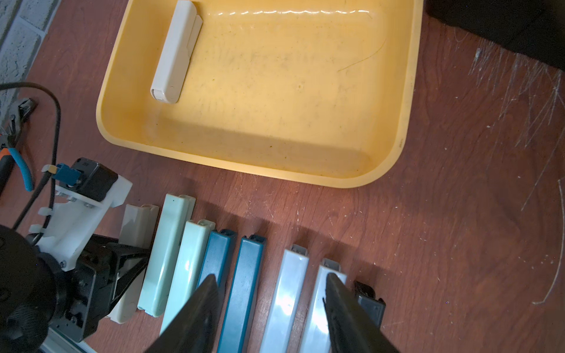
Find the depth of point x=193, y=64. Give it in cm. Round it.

I'd estimate 31 centimetres.

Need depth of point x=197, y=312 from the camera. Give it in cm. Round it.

It's about 6 centimetres away.

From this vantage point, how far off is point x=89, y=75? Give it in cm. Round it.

It's roughly 35 centimetres from the lens.

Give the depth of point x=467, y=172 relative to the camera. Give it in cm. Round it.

Looks like 21 centimetres.

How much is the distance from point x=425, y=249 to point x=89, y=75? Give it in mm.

Best guess: 568 millimetres.

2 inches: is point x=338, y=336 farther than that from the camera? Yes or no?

yes

